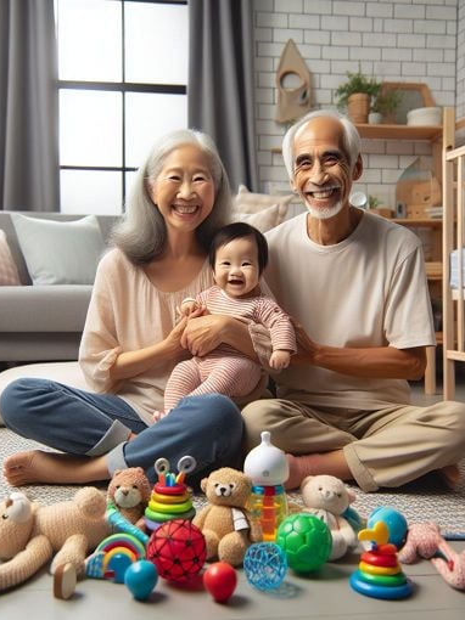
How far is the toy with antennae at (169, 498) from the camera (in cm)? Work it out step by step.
Edge pixels: (159, 458), (159, 526)
Real size ~ 11.1 cm
Size in pixels = 526 - 458 = 68 px
Focal length ~ 680 px
Depth = focal length * real size / size in pixels = 680 * 11.1 / 68 = 111.0 cm
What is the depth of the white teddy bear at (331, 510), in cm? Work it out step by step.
Edge pixels: (312, 475), (352, 550)
Real size ~ 14.2 cm
Size in pixels = sqrt((352 - 312)**2 + (550 - 475)**2) = 85 px
Depth = focal length * real size / size in pixels = 680 * 14.2 / 85 = 113.6 cm
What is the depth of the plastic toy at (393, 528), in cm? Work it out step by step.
Edge pixels: (369, 515), (406, 541)
Real size ~ 7.3 cm
Size in pixels = sqrt((406 - 369)**2 + (541 - 515)**2) = 45 px
Depth = focal length * real size / size in pixels = 680 * 7.3 / 45 = 110.3 cm
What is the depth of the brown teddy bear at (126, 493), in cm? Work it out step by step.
Edge pixels: (139, 467), (139, 527)
Real size ~ 10.6 cm
Size in pixels = 527 - 467 = 60 px
Depth = focal length * real size / size in pixels = 680 * 10.6 / 60 = 120.1 cm
